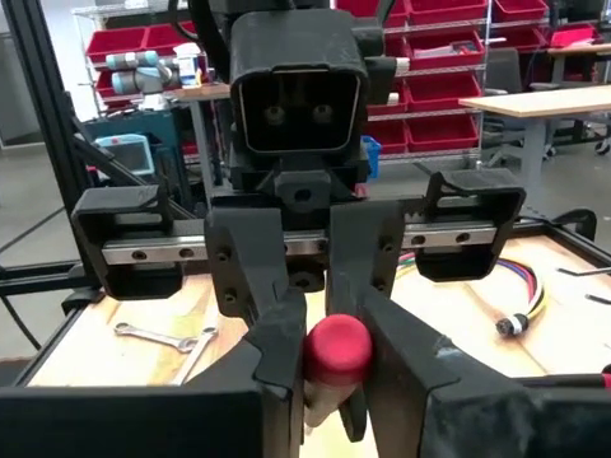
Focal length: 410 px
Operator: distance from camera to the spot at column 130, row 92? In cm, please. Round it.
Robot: Close to 230 centimetres.
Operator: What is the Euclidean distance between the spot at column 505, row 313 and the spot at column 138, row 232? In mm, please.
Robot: I'd say 453 millimetres.
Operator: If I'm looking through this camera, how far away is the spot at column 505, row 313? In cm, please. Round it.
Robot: It's about 49 centimetres away.
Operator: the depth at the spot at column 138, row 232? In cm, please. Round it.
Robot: 18 centimetres, roughly.
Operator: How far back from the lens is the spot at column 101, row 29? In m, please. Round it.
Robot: Somewhere near 3.53 metres.
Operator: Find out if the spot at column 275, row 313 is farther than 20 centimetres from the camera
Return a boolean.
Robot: false
